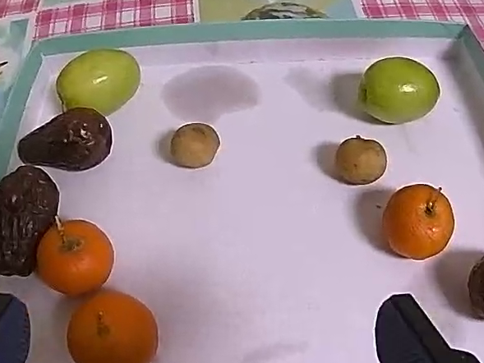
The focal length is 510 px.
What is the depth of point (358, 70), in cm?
31.6
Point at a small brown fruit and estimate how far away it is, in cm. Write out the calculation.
Position in the image: (358, 162)
Edges: (334, 160), (386, 160)
Size in the image = 386 − 334 = 52 px
Real size ≈ 2.7 cm
Depth = focal length × real size / size in the image = 510 × 2.7 / 52 = 26.5 cm
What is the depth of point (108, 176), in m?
0.28
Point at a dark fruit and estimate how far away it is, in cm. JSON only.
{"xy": [25, 199], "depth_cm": 24.0}
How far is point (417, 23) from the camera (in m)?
0.30
